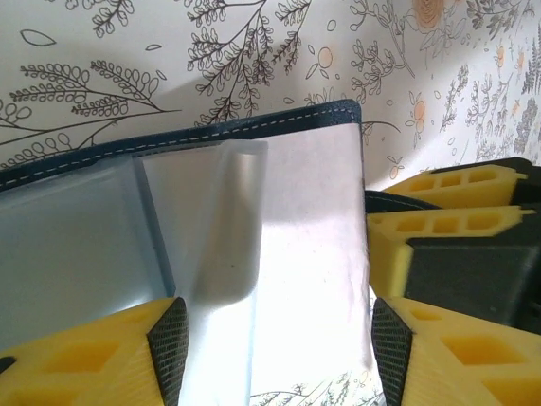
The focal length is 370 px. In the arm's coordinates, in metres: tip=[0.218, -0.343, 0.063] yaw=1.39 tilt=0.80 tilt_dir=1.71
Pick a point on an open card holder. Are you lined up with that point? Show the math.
Open card holder: pixel (63, 246)
Going straight down, the gripper lands at: (250, 296)
Error right in the picture ~ -0.036 m
Error up in the picture ~ 0.016 m
Picture right, in the arm's axes = (cos(yaw), sin(yaw)) = (cos(1.39), sin(1.39)) = (0.180, 0.984)
Picture up, in the arm's axes = (-sin(yaw), cos(yaw)) = (-0.984, 0.180)
Move = error right * picture right + error up * picture up = -0.036 * (0.180, 0.984) + 0.016 * (-0.984, 0.180) = (-0.022, -0.033) m
New position = tip + move = (0.218, -0.343) + (-0.022, -0.033) = (0.196, -0.376) m
Distance to move = sqrt((-0.022)**2 + (-0.033)**2) = 0.040 m
Lined up (within 0.02 m)? 0.040 >= 0.02, so no
